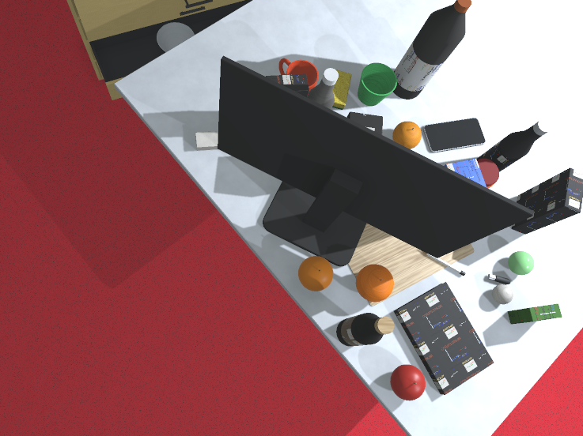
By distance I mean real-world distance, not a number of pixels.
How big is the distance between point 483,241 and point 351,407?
1.045 meters

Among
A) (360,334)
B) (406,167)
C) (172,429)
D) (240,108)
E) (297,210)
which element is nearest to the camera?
(406,167)

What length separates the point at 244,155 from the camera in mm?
976

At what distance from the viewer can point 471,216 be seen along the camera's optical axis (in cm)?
79.7

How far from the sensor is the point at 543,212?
108.2cm

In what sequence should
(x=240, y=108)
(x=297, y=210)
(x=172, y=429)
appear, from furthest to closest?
(x=172, y=429), (x=297, y=210), (x=240, y=108)

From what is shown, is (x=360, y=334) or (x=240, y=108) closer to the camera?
(x=240, y=108)

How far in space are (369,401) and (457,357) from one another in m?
0.978

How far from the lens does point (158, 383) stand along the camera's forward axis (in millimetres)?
1829

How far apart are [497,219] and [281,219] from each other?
0.477 metres

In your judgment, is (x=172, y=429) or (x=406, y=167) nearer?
(x=406, y=167)

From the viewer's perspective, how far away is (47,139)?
2.022 metres

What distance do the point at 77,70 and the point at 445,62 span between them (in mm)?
1611

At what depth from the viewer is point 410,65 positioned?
1142 mm

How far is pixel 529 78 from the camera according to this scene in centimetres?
133.5

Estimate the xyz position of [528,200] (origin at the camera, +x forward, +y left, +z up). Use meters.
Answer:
(1.167, -0.571, 0.043)

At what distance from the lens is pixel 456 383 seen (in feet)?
3.421

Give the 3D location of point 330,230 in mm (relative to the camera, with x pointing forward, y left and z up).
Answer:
(1105, -89, -28)

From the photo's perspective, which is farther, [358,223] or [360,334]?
[358,223]

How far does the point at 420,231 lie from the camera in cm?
93.3

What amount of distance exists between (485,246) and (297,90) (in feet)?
1.937

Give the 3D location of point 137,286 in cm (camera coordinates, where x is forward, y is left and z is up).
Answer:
(191.5, 61.3, -27.2)

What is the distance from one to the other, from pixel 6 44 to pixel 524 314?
227.3 cm
